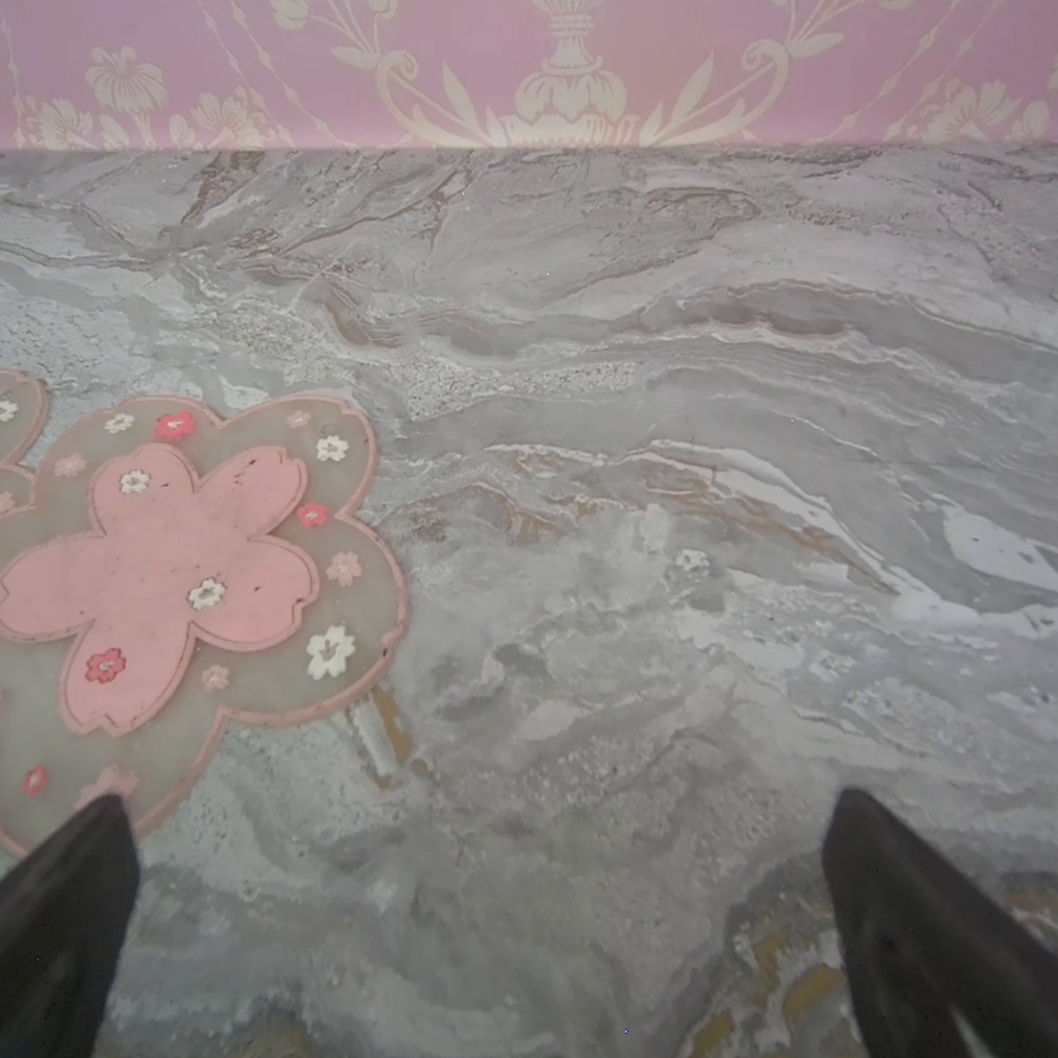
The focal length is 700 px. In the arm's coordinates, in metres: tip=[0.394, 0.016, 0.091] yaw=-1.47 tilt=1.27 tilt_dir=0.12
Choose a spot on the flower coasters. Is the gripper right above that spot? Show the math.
Flower coasters: pixel (138, 581)
Where the gripper would land: (491, 974)
Offset right in the image ≈ -0.108 m
Offset up in the image ≈ 0.097 m
Image right, in the arm's axes = (cos(yaw), sin(yaw)) = (cos(-1.47), sin(-1.47)) = (0.101, -0.995)
Image up, in the arm's axes = (-sin(yaw), cos(yaw)) = (0.995, 0.101)
Move = offset right × image right + offset up × image up = -0.108 × (0.101, -0.995) + 0.097 × (0.995, 0.101) = (0.086, 0.117) m
New position = tip + move = (0.394, 0.016) + (0.086, 0.117) = (0.480, 0.133) m
Distance to move = √(0.086² + 0.117²) = 0.145 m
Lined up (within 0.02 m)? 0.145 ≥ 0.02, so no
